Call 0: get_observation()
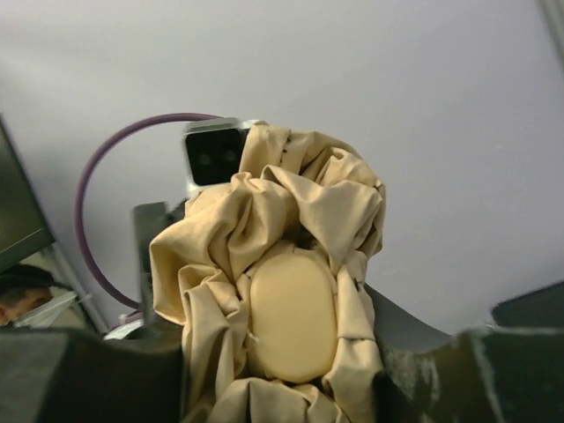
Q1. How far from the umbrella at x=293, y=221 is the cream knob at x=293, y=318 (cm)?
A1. 2.5 cm.

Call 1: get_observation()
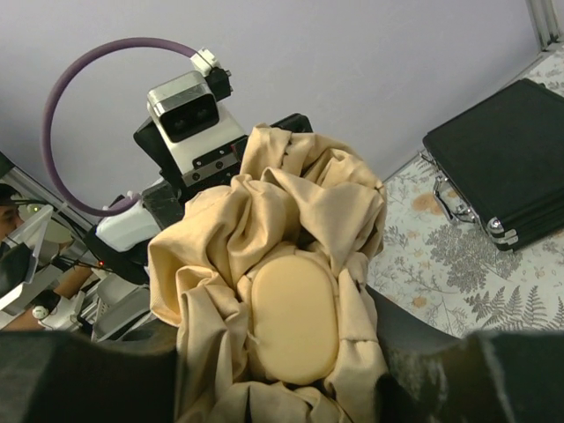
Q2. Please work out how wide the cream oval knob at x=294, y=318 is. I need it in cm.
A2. 1.8 cm.

